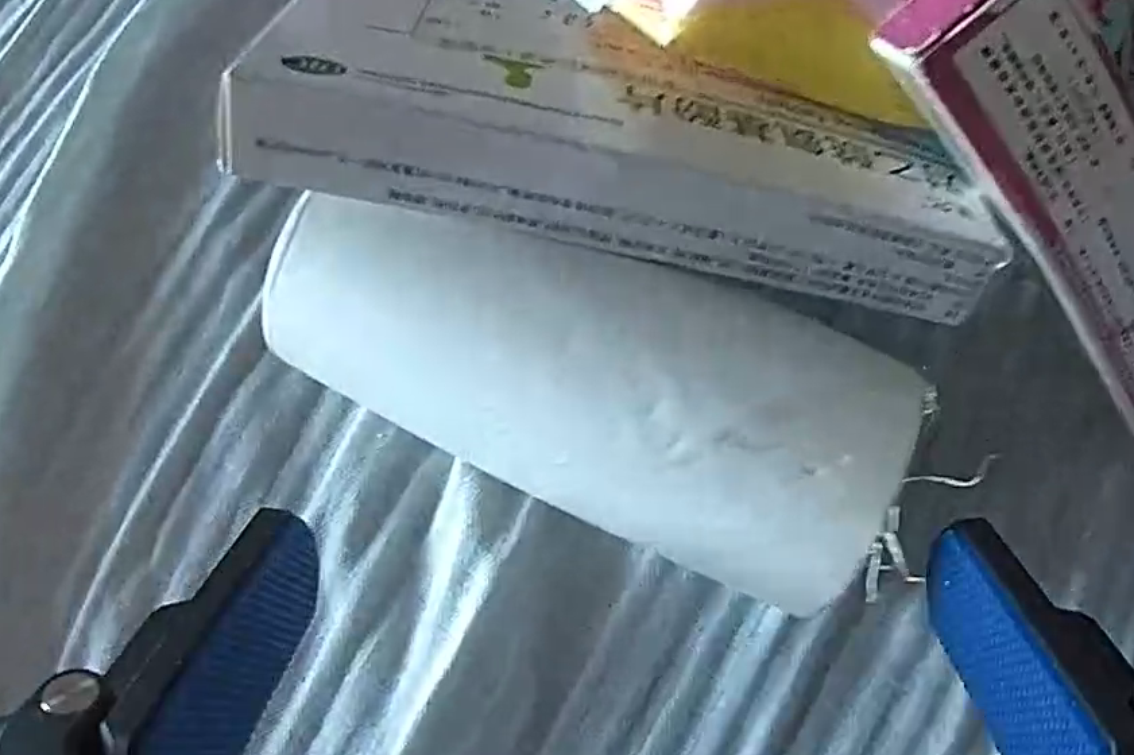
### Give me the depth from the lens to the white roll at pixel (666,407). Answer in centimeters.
11.1 centimeters

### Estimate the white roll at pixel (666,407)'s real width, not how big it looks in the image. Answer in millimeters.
37 millimeters

